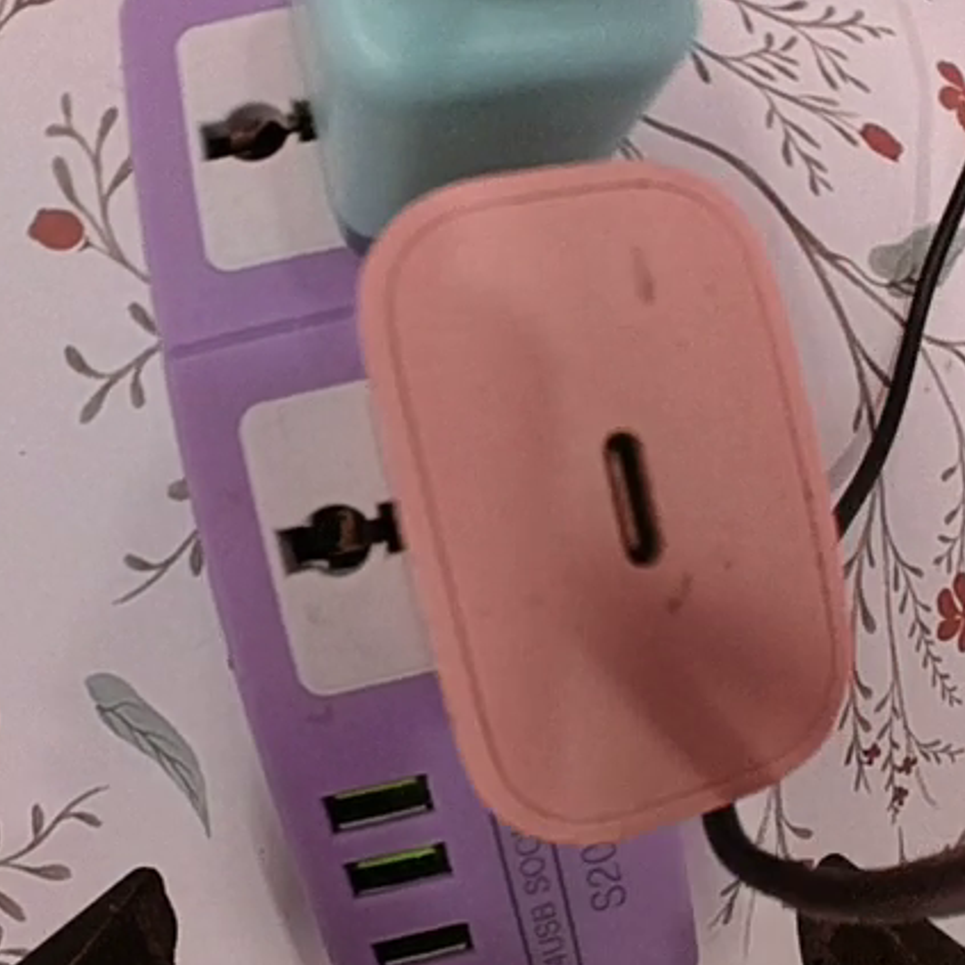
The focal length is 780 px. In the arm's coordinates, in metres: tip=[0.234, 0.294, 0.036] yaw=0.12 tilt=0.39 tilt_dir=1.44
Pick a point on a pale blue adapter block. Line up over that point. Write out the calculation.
Pale blue adapter block: pixel (445, 71)
Going straight down, the gripper lands at: (486, 910)
Gap right in the picture ≈ -0.004 m
Gap up in the picture ≈ 0.090 m
Picture right, in the arm's axes = (cos(yaw), sin(yaw)) = (cos(0.12), sin(0.12)) = (0.993, 0.120)
Picture up, in the arm's axes = (-sin(yaw), cos(yaw)) = (-0.120, 0.993)
Move = gap right · picture right + gap up · picture up = -0.004 · (0.993, 0.120) + 0.090 · (-0.120, 0.993) = (-0.015, 0.089) m
Goal = tip + move = (0.234, 0.294) + (-0.015, 0.089) = (0.219, 0.383) m
Length of the move = √((-0.015)² + 0.089²) = 0.090 m
Lined up already (within 0.02 m)? 0.090 ≥ 0.02, so no
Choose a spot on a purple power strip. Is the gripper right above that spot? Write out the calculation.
Purple power strip: pixel (528, 947)
Going straight down, the gripper lands at: (486, 910)
Gap right in the picture ≈ 0.005 m
Gap up in the picture ≈ -0.005 m
Picture right, in the arm's axes = (cos(yaw), sin(yaw)) = (cos(0.12), sin(0.12)) = (0.993, 0.120)
Picture up, in the arm's axes = (-sin(yaw), cos(yaw)) = (-0.120, 0.993)
Move = gap right · picture right + gap up · picture up = 0.005 · (0.993, 0.120) + (-0.005) · (-0.120, 0.993) = (0.006, -0.004) m
Goal = tip + move = (0.234, 0.294) + (0.006, -0.004) = (0.240, 0.290) m
Length of the move = √(0.006² + (-0.004)²) = 0.007 m
Lined up (within 0.02 m)? 0.007 < 0.02, so yes
